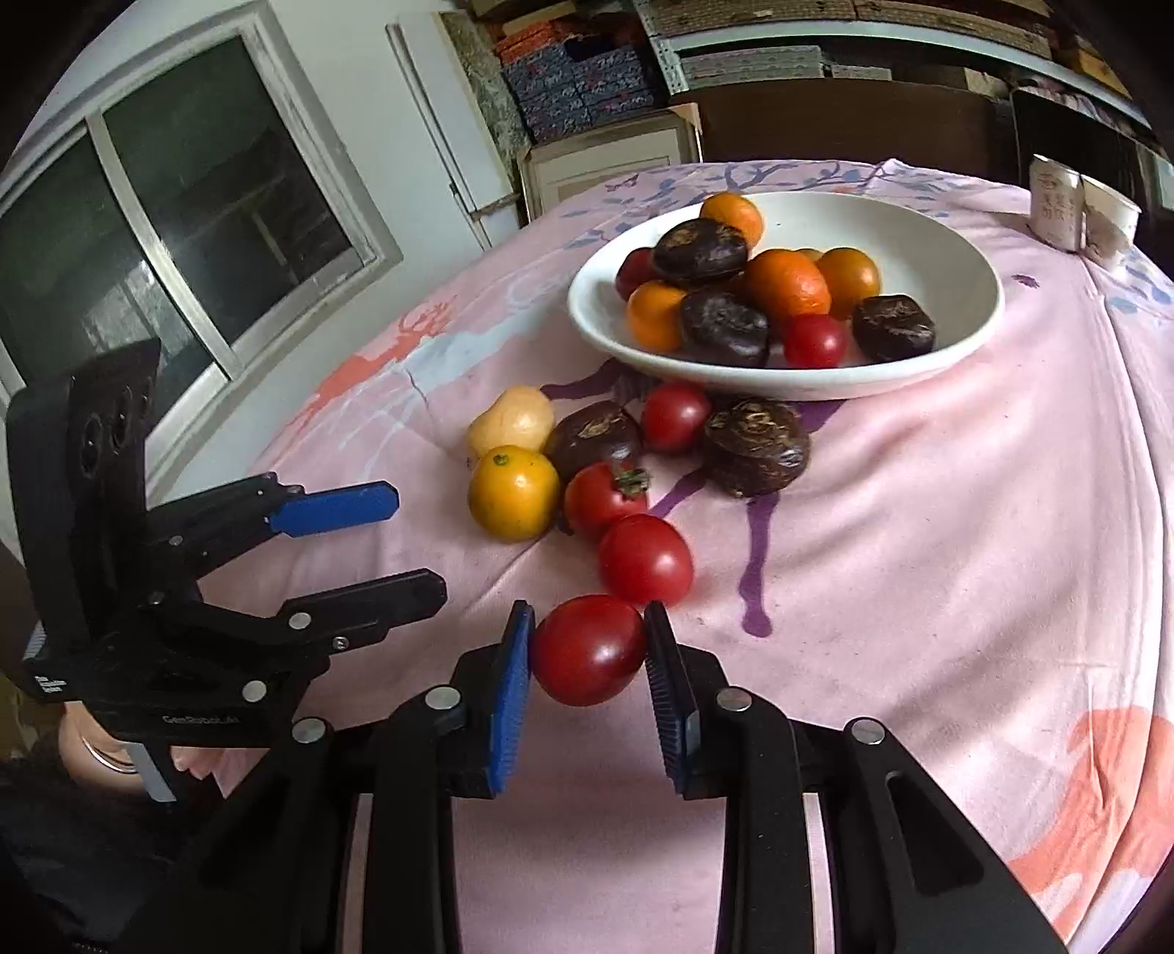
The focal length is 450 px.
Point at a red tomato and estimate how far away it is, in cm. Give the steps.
Position in the image: (588, 647)
Endpoints: (549, 695), (627, 602)
Size in pixels = √((627 − 549)² + (695 − 602)²) = 121 px
Real size ≈ 3.1 cm
Distance = focal length × real size ÷ size in pixels = 450 × 3.1 ÷ 121 = 11.5 cm
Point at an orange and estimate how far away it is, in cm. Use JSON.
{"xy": [735, 210], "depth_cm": 24.8}
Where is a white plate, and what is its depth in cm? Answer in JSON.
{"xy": [923, 260], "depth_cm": 19.9}
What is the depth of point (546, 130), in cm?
121.3
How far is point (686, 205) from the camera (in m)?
0.420
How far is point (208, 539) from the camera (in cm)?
13.3
